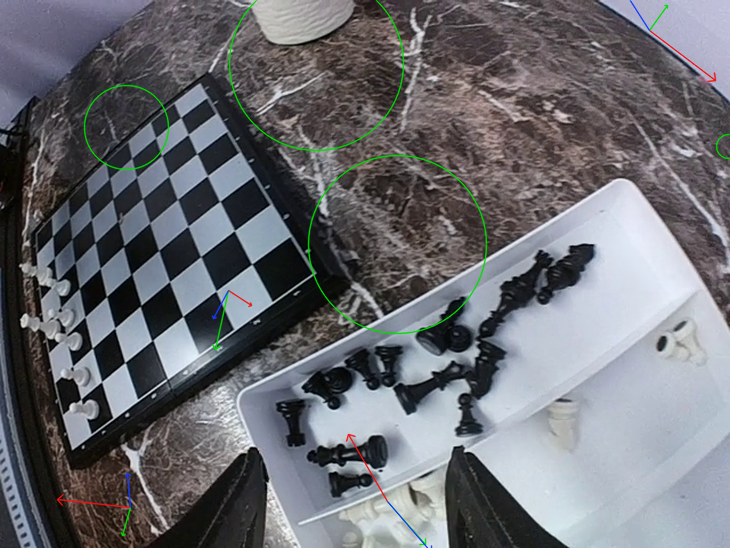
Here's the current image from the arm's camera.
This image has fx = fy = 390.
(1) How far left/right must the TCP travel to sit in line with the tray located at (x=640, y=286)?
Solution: Looks like 18 centimetres to the right.
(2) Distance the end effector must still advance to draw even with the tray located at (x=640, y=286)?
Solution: About 12 centimetres, forward only.
